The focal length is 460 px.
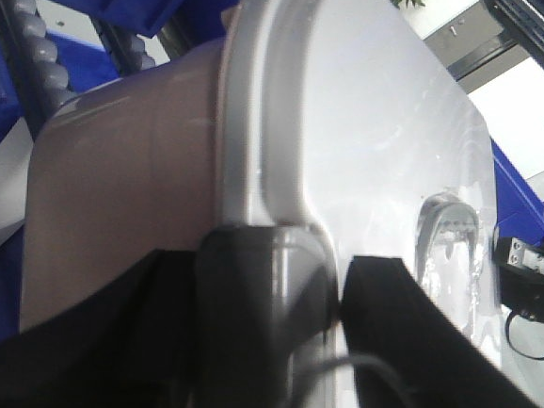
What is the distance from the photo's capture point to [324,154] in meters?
0.120

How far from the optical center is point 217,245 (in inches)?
4.02

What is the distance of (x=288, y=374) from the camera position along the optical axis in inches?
4.05

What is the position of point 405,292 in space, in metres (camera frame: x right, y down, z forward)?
(0.027, 0.018, 0.095)

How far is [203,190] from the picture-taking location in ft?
0.386

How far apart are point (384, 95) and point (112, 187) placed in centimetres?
9.2

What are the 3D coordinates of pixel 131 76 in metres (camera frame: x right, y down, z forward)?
(-0.046, -0.042, 0.150)

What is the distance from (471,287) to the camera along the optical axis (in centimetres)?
21.5

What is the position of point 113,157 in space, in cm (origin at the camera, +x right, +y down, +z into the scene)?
(-4.8, -1.4, 14.0)

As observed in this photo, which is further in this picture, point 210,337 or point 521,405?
point 210,337

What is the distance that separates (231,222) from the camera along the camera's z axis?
10.9cm

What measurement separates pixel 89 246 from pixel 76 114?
0.046m

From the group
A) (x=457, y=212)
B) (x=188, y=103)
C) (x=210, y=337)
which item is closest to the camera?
(x=210, y=337)

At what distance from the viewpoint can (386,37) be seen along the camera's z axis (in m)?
0.157

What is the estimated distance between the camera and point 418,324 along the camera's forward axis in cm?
8.4

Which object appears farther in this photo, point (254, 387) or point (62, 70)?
point (62, 70)

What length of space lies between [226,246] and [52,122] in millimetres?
102

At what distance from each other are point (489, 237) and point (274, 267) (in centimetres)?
19.8

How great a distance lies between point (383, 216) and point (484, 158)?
13.5 centimetres

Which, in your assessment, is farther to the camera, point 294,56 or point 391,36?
point 391,36

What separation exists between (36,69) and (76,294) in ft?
1.060

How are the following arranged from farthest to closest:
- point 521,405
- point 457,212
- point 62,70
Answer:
point 62,70 → point 457,212 → point 521,405

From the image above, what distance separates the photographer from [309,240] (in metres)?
0.109
